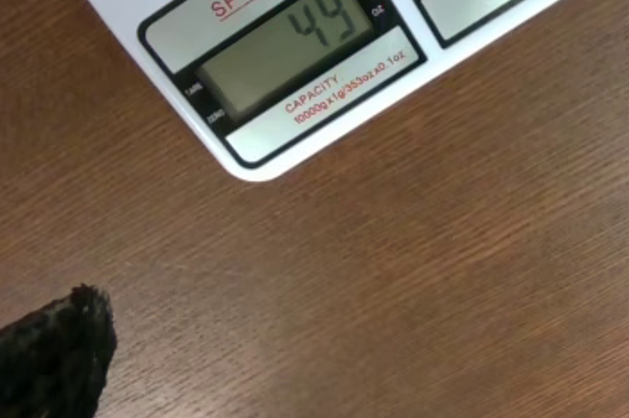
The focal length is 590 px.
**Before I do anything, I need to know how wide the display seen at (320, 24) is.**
1.9 cm

